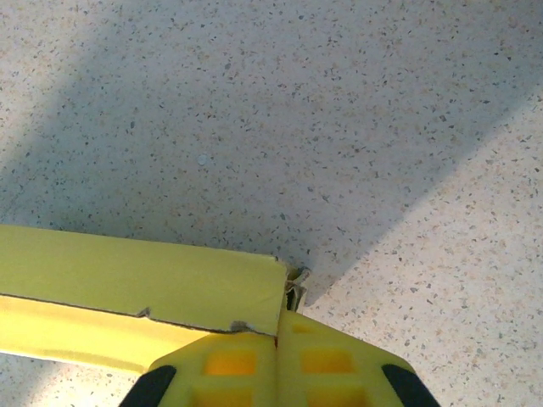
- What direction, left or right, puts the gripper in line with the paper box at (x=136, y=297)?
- Left.
